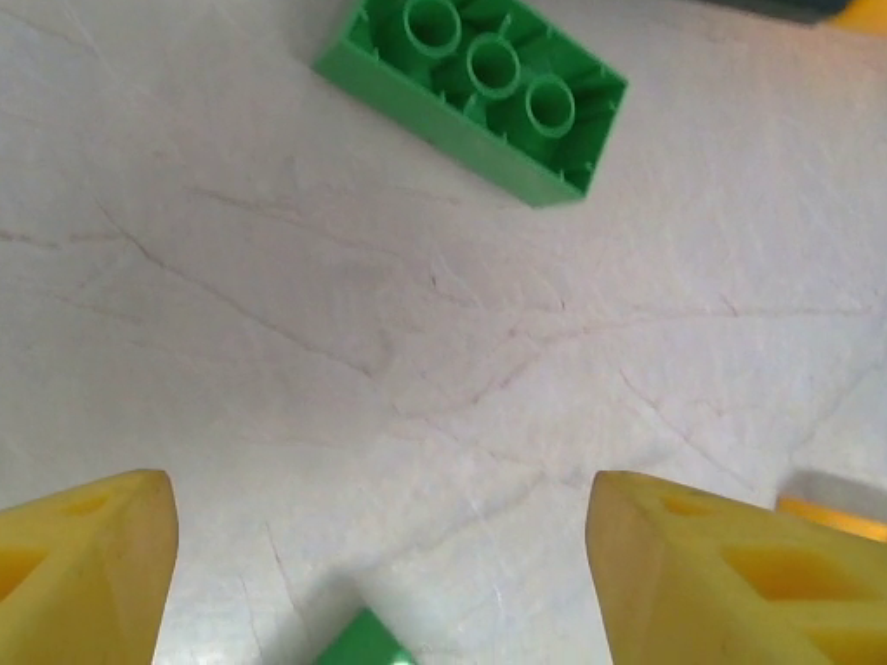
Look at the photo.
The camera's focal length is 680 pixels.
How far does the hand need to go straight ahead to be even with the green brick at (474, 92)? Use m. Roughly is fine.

0.08 m

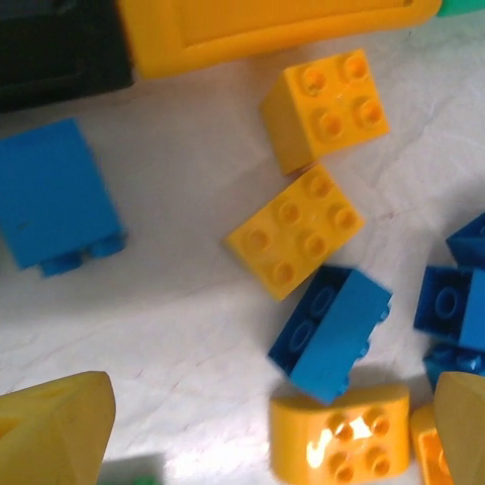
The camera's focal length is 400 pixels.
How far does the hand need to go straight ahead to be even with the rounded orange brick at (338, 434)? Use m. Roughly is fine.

0.04 m

